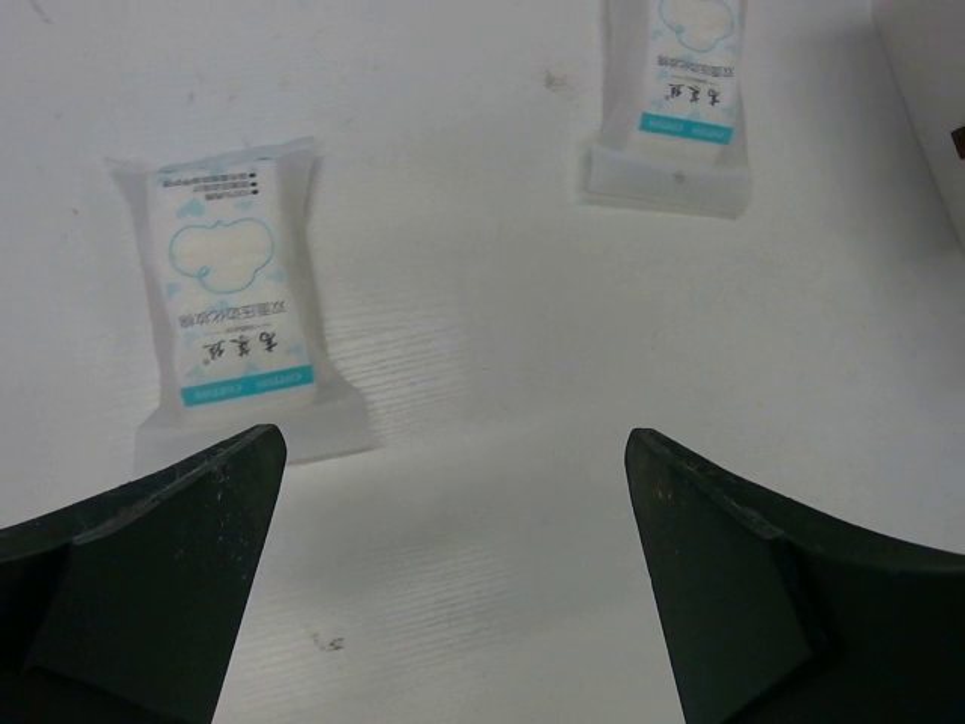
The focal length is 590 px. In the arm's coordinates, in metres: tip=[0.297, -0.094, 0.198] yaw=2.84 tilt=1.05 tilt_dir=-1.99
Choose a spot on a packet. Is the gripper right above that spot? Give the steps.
Packet: at (668, 151)
Where the gripper would land: (401, 451)
Gap right in the image ~ 0.151 m
Gap up in the image ~ 0.177 m
Image right, in the arm's axes = (cos(yaw), sin(yaw)) = (cos(2.84), sin(2.84)) = (-0.955, 0.297)
Image up, in the arm's axes = (-sin(yaw), cos(yaw)) = (-0.297, -0.955)
Move = gap right * image right + gap up * image up = 0.151 * (-0.955, 0.297) + 0.177 * (-0.297, -0.955) = (-0.197, -0.124) m
New position = tip + move = (0.297, -0.094) + (-0.197, -0.124) = (0.100, -0.218) m
Distance to move = sqrt((-0.197)**2 + (-0.124)**2) = 0.233 m
Lined up (within 0.02 m)? 0.233 >= 0.02, so no
